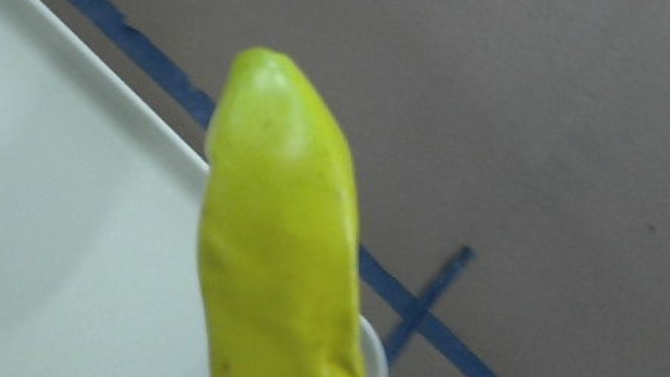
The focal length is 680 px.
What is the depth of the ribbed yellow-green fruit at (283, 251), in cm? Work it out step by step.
Actual size ≈ 3.5 cm
Opposite edges: (200, 257), (356, 247)
Size in pixels = √((356 − 200)² + (257 − 247)²) = 156 px
Depth = focal length × actual size ÷ size in pixels = 680 × 3.5 ÷ 156 = 15.3 cm
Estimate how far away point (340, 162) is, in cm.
15.3
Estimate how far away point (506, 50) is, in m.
0.30
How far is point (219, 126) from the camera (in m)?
0.16
